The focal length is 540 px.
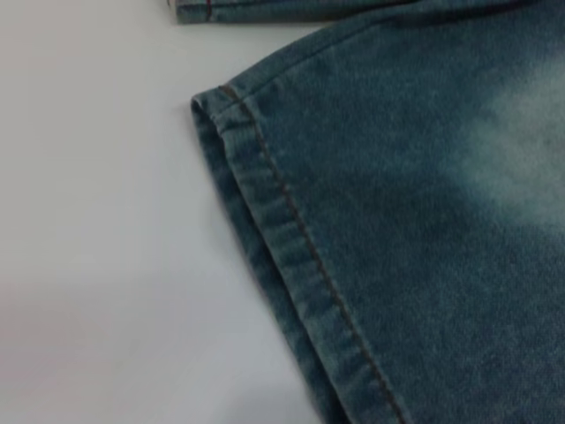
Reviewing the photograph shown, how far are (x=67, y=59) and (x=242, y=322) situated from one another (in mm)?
154

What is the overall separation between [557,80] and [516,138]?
38 millimetres

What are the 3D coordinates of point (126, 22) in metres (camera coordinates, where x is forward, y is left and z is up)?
(0.270, 0.074, 0.096)

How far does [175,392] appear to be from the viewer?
8.15 inches

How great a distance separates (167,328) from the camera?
215 millimetres

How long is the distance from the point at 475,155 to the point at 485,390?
0.100 meters

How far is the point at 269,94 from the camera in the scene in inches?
9.80

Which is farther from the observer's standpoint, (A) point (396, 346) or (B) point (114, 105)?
(B) point (114, 105)

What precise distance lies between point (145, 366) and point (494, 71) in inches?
8.01

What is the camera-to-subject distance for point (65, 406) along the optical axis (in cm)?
20.6

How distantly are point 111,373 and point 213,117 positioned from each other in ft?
0.381

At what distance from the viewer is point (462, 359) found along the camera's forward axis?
209 mm

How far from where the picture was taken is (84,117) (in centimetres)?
25.0

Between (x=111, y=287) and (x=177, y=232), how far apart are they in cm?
3.4

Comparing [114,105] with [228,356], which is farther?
[114,105]

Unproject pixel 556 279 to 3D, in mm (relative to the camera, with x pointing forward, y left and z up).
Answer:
(219, -113, -26)

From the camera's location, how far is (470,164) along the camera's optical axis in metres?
0.238

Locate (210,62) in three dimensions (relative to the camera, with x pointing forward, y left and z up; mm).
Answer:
(261, 32, 74)

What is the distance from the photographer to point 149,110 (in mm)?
251

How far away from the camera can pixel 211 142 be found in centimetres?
24.3
